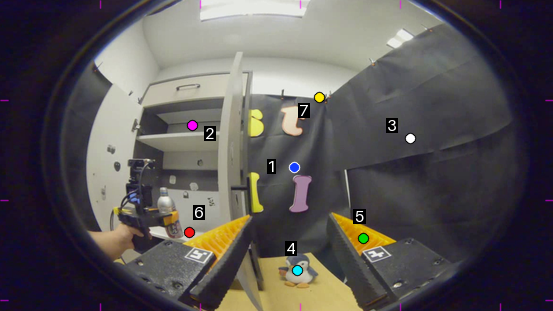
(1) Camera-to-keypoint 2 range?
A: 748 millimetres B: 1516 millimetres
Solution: A
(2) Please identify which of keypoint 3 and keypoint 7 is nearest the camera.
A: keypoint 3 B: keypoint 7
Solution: A
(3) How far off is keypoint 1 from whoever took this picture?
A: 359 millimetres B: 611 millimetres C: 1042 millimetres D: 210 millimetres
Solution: C
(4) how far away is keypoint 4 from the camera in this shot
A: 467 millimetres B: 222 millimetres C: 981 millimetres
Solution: A
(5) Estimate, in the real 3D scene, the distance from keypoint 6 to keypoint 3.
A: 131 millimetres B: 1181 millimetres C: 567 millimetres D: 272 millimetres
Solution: B
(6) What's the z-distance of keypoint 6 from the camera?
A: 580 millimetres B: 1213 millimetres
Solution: A
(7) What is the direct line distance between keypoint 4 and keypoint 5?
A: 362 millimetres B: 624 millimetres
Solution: B
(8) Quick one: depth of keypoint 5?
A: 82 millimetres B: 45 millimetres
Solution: A
